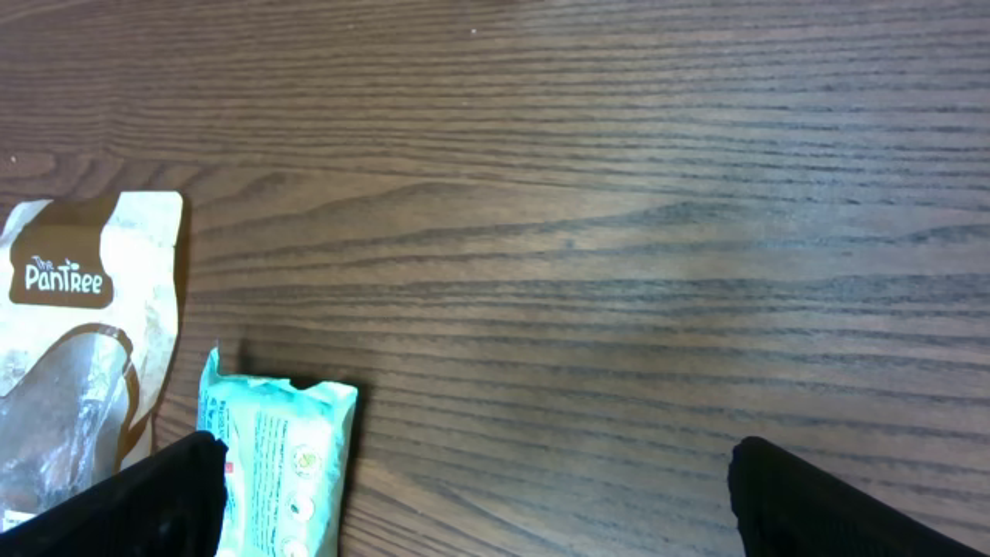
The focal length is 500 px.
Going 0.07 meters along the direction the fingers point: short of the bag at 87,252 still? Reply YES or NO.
YES.
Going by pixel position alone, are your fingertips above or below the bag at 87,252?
Below.
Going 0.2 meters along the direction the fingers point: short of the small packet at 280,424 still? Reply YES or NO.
NO.
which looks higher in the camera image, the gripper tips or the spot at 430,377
The spot at 430,377.
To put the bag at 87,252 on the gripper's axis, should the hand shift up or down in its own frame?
Down.
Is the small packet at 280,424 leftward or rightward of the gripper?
Left.
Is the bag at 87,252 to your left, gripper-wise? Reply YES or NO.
YES.
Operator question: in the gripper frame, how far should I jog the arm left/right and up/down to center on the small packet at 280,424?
Left 0.084 meters; down 0.065 meters.
